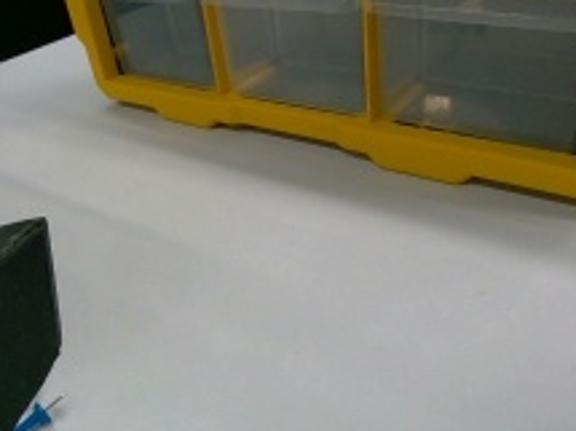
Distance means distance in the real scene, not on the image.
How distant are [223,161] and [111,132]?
0.12m

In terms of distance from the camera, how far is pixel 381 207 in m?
0.31

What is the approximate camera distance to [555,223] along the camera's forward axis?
11.21 inches

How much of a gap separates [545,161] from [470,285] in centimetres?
8.1

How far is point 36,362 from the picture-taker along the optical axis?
8.8cm

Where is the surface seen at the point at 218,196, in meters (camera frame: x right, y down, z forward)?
(-0.041, -0.011, 0.343)

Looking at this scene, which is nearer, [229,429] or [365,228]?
[229,429]

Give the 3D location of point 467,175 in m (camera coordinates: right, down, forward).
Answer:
(0.097, -0.022, 0.315)

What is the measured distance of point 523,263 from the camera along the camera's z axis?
0.862ft

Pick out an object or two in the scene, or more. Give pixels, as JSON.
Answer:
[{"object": "blue pin", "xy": [36, 418]}]

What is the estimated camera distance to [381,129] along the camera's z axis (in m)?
0.34

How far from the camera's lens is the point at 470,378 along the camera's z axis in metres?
0.21

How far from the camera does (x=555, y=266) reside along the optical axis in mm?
259

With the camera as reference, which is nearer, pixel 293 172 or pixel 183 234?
pixel 183 234

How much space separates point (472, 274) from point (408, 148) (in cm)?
9.4

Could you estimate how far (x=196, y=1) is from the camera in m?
0.39

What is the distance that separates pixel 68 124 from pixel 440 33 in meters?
0.31

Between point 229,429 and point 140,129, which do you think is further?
point 140,129
